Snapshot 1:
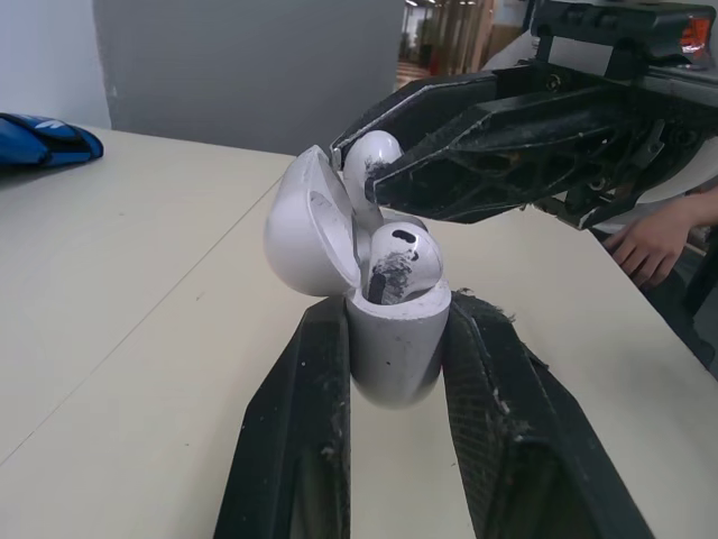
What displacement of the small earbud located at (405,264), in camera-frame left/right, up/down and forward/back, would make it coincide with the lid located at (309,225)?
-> left by 1.7 centimeters, then up by 0.7 centimeters, then back by 0.3 centimeters
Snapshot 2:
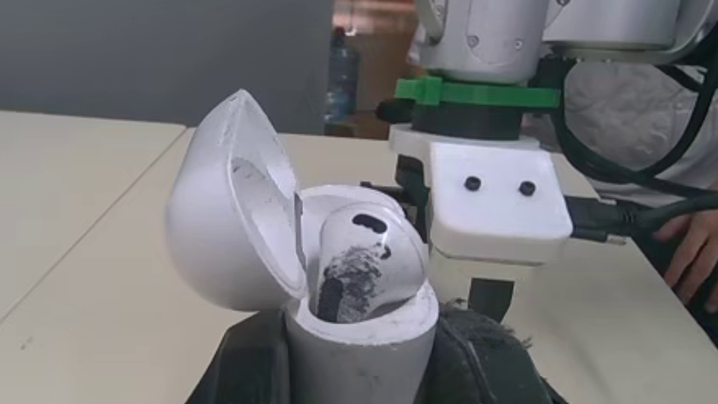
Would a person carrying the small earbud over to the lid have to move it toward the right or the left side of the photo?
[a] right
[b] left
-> [b]
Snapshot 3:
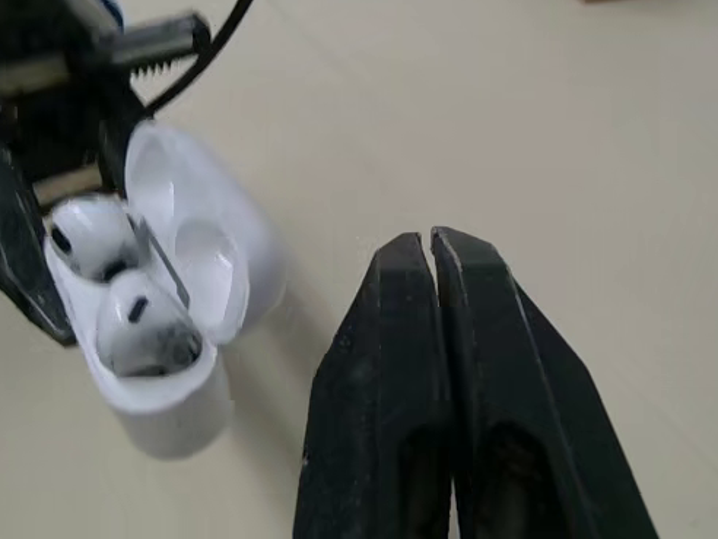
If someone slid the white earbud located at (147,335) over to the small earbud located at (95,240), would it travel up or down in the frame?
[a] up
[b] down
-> [a]
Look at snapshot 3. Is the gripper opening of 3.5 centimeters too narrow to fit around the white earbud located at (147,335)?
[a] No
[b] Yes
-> [a]
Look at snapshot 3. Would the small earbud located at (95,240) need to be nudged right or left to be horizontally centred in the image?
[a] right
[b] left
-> [a]
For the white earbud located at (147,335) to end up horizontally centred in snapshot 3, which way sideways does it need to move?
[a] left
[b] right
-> [b]
